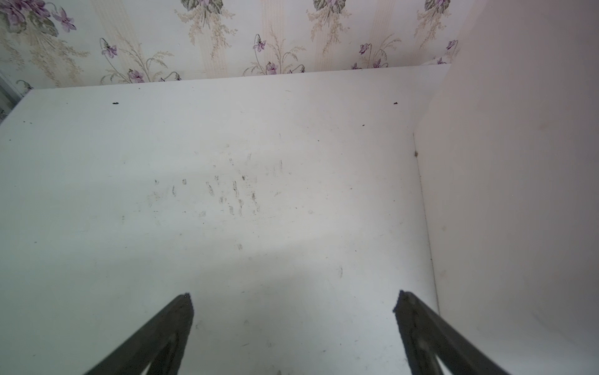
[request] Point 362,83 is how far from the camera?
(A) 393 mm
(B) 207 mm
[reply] A
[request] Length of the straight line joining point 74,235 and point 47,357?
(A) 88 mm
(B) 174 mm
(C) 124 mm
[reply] A
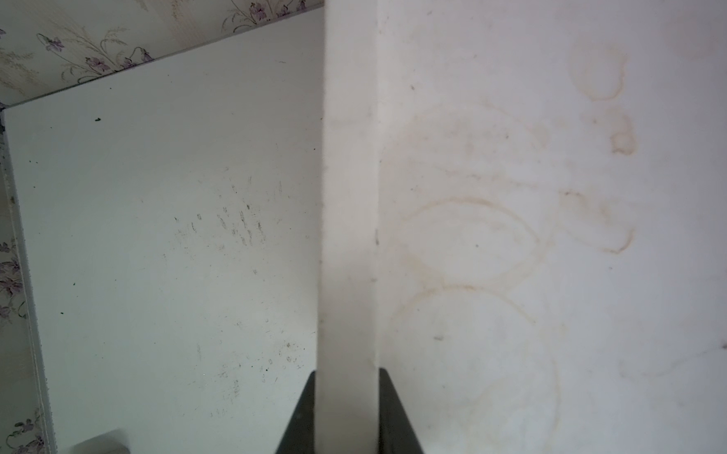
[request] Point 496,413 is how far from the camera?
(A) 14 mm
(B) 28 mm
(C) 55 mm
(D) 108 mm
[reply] D
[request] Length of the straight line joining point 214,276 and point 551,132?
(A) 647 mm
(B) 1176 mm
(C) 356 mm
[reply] C
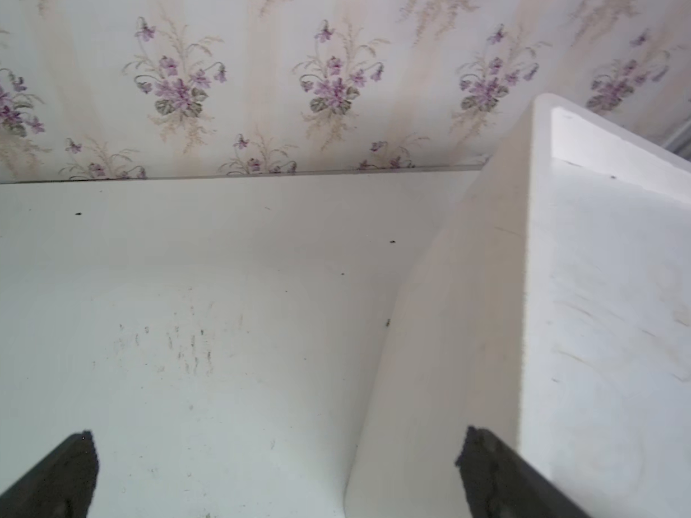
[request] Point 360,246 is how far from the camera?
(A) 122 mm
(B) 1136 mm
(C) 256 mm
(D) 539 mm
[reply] D
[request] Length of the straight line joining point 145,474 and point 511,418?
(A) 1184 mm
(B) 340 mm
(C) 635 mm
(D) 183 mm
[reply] B
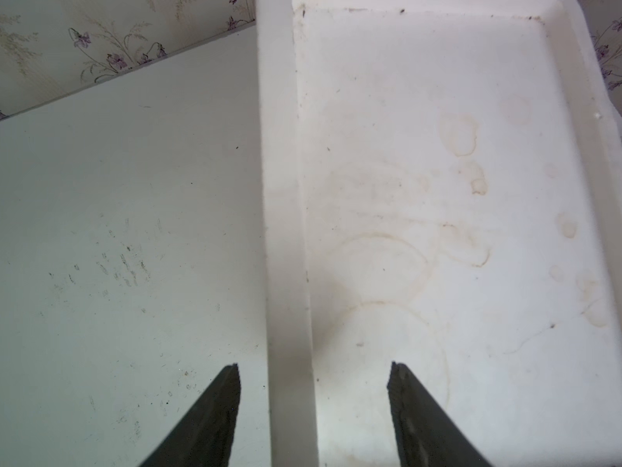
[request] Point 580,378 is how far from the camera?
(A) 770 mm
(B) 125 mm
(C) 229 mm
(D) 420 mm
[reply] B
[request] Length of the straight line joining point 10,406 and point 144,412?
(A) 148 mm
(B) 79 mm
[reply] A
